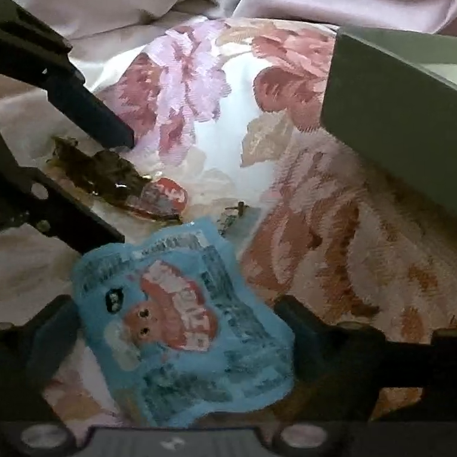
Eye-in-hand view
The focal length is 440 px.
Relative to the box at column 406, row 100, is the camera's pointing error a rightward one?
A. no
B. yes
A
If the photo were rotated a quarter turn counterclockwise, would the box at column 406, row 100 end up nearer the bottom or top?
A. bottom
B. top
B
